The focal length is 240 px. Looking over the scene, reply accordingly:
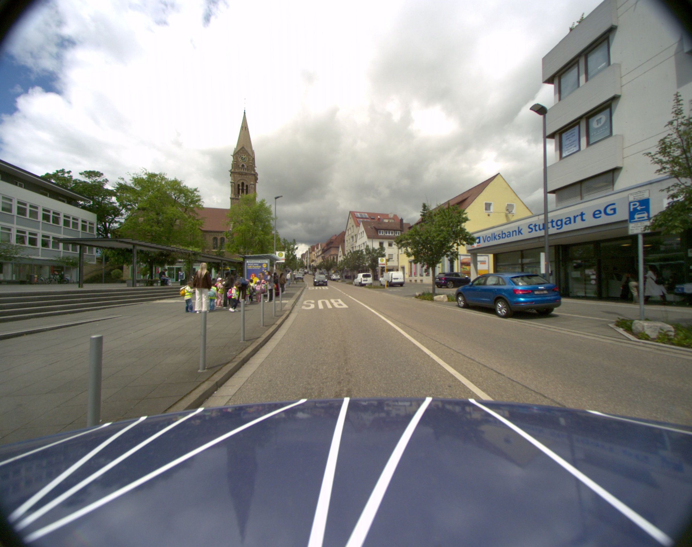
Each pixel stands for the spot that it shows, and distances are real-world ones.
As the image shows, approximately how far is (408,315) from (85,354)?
9338 mm

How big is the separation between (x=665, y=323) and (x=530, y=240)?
23.0 ft

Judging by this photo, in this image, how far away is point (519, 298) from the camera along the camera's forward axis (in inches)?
320

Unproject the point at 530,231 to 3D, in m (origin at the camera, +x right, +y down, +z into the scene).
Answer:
(10.07, -2.43, 13.39)

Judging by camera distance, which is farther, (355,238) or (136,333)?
(355,238)

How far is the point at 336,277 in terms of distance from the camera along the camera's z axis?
55158 millimetres

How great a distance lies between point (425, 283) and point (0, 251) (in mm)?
44572

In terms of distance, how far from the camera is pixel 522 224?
46.1 ft

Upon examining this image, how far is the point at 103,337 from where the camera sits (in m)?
5.97

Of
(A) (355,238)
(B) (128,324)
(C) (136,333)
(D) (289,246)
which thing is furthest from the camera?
(A) (355,238)

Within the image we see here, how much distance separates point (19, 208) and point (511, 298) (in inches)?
1894

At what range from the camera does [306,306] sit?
1318 centimetres

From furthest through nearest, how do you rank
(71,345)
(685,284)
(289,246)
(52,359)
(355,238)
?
(355,238)
(289,246)
(685,284)
(71,345)
(52,359)

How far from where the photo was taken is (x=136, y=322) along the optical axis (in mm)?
7639

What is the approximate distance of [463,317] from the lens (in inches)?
384

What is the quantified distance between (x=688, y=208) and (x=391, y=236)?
153 feet

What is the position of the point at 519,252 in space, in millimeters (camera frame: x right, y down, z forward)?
(11841, -1635, 16747)

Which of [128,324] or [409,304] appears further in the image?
[409,304]

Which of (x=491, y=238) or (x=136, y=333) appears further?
(x=491, y=238)

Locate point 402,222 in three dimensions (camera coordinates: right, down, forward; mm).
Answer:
(12090, -11759, 52933)

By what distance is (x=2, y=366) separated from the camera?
13.6ft

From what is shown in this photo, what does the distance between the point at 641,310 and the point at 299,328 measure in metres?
12.8

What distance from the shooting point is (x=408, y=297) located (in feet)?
59.5
